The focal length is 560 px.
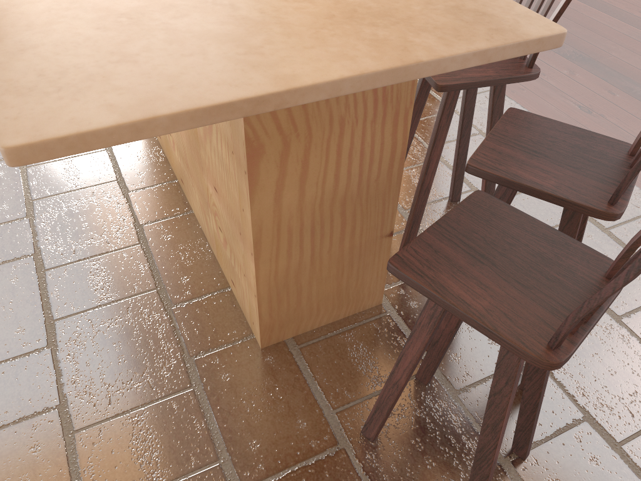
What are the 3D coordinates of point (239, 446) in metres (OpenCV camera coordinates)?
(-0.27, 0.68, 1.83)

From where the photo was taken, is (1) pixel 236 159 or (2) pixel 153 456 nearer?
(1) pixel 236 159

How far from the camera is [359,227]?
1922 mm

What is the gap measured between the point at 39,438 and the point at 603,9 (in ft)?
17.0

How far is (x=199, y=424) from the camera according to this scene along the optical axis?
188cm

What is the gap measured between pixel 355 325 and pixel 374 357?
0.54ft

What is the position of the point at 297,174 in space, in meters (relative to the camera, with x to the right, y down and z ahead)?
(-0.07, -0.19, 1.64)

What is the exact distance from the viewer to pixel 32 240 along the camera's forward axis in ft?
8.24

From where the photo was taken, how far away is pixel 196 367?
6.72 ft

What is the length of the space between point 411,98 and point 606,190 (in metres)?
0.60

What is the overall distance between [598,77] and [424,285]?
3356 millimetres

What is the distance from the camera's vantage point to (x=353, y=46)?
46.0 inches

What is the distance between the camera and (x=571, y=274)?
1.26 metres

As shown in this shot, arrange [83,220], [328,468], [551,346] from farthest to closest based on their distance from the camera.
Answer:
[83,220] → [328,468] → [551,346]

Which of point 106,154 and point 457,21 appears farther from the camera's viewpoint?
point 106,154

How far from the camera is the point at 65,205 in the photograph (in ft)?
8.85

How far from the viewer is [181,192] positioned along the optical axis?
2794 millimetres

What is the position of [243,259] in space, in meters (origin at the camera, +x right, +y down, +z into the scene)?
(-0.27, 0.07, 1.93)

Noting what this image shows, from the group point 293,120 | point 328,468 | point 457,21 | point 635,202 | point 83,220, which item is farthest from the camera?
point 635,202

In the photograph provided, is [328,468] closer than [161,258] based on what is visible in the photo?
Yes

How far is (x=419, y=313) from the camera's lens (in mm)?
2265

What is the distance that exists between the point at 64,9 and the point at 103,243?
1.41 m

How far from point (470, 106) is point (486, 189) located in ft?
1.18
